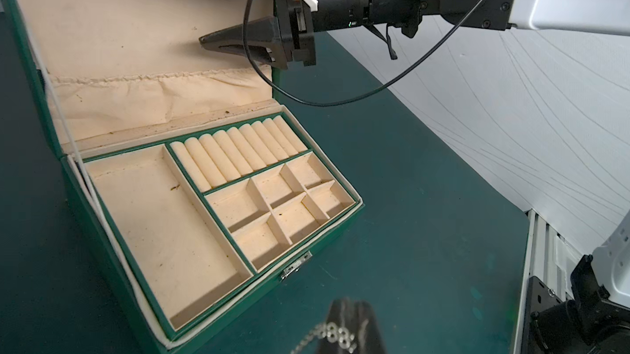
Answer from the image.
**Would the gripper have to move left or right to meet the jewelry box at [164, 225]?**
Left.

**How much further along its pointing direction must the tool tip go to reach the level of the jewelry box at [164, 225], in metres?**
Roughly 0.125 m.

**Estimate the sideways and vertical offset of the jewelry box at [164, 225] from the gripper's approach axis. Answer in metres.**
Left 0.152 m, down 0.070 m.

